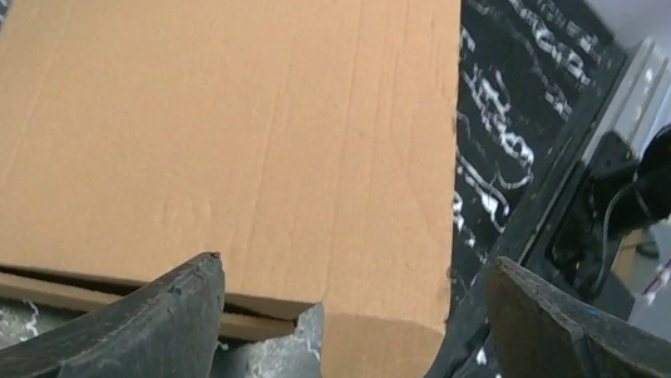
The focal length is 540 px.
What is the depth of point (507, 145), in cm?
52.6
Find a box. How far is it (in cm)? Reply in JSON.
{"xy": [210, 112], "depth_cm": 27.7}
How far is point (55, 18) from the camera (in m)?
0.282
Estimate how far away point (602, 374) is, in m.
0.077
